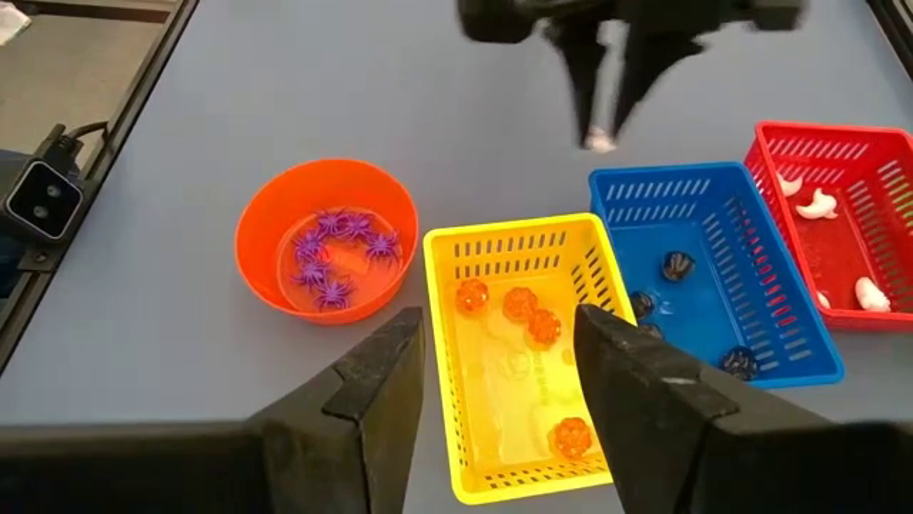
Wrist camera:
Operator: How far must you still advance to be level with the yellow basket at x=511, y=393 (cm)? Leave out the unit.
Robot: 14.9
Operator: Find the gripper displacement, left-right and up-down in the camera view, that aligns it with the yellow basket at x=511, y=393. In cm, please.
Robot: right: 2.6, down: 12.7
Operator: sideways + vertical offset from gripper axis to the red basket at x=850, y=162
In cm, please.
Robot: right: 29.7, up: 0.1
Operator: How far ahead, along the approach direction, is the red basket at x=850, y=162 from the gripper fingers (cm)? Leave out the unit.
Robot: 26.4
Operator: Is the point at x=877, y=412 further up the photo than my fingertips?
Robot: no
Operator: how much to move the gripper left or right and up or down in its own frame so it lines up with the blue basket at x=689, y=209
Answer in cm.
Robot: right: 16.7, down: 3.2
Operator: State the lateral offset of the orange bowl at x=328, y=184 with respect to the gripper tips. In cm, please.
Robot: left: 10.2
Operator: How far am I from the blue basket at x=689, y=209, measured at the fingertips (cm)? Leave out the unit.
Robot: 29.6
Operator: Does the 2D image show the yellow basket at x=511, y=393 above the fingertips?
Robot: no
